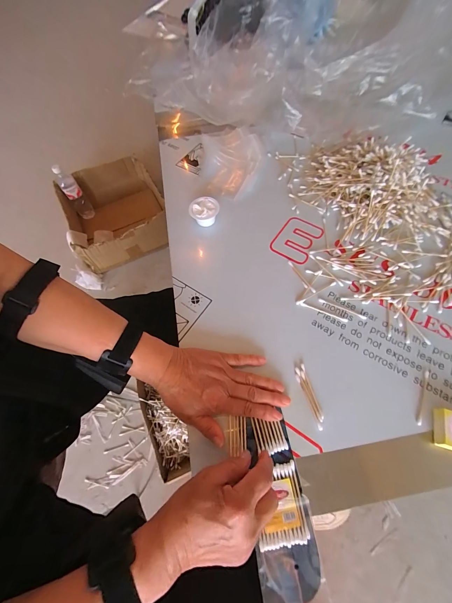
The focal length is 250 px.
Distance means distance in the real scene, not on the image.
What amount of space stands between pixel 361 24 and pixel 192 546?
106.5 centimetres

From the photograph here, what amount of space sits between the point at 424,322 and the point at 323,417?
0.210 metres

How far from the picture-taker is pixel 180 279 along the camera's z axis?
1.401ft

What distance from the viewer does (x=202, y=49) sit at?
57.5cm

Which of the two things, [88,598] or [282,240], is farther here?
[282,240]

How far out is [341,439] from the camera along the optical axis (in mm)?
313

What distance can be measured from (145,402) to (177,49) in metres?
1.028

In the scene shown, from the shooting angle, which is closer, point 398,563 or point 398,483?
point 398,483

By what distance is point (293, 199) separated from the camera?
0.485 meters

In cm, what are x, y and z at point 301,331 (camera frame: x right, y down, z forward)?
(11.1, 4.5, 37.5)

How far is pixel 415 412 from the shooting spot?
0.322m

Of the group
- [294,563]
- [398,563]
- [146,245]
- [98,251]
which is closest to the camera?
[294,563]

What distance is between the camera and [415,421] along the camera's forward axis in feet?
1.044

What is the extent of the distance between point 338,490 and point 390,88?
72.6 cm

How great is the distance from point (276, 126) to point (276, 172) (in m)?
0.136

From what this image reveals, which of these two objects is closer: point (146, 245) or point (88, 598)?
point (88, 598)

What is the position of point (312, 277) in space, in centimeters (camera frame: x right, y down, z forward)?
(14.0, -3.9, 41.2)

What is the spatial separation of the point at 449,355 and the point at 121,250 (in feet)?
3.049

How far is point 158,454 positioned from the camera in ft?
2.165

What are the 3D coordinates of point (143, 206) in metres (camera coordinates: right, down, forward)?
(-0.387, -0.444, 1.188)

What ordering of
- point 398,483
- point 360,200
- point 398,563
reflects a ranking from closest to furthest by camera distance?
point 398,483 < point 360,200 < point 398,563

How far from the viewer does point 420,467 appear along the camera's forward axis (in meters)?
0.296

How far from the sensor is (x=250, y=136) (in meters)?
0.526
